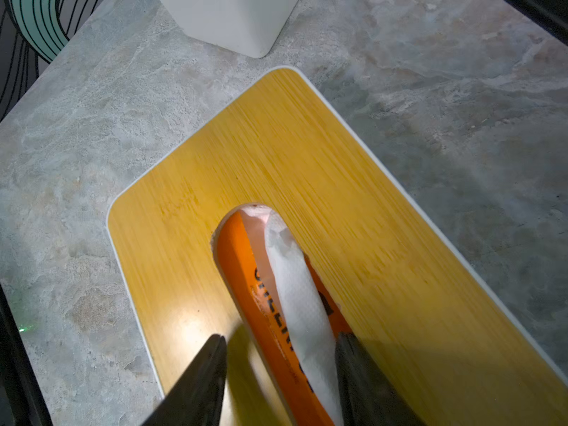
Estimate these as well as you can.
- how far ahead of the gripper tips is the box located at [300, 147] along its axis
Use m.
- Approx. 0.050 meters.
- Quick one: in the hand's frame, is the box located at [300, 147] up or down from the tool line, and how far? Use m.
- Move 0.062 meters up.
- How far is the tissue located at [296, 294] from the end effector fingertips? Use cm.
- That's about 2.2 centimeters.
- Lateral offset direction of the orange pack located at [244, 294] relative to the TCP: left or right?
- From what I can see, left.
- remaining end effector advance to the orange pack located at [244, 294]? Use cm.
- 1.5 centimeters along the approach axis.
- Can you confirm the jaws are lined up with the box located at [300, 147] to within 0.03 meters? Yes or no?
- No.
